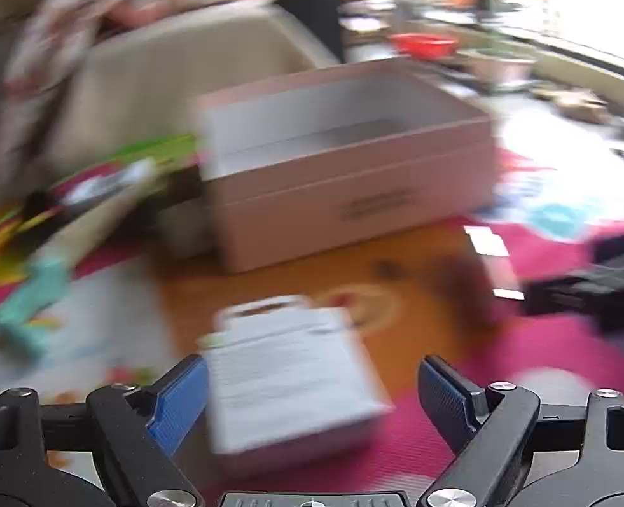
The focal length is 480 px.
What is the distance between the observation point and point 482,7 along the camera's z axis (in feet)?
6.240

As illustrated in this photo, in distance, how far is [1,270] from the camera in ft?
1.096

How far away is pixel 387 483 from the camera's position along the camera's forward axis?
17.3cm

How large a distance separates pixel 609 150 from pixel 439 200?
1.595m

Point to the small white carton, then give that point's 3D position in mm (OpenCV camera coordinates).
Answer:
[291,376], at (-9, 52, 196)

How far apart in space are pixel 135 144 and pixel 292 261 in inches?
12.39

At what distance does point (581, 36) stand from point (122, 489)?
258.1cm

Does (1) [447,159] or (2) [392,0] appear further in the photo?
(2) [392,0]

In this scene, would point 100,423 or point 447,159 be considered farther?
point 447,159

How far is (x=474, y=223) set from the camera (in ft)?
1.018

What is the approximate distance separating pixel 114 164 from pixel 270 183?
0.903ft

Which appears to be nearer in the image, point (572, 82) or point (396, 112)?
point (396, 112)

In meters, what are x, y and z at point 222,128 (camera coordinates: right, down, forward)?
(-0.085, -0.118, 0.436)

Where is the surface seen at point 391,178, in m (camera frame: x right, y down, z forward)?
(0.050, -0.047, 0.294)

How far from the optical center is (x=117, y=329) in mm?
268

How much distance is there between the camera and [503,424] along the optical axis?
8.1 centimetres

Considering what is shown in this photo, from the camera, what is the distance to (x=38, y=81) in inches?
18.95

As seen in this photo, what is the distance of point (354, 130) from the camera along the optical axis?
0.462 metres
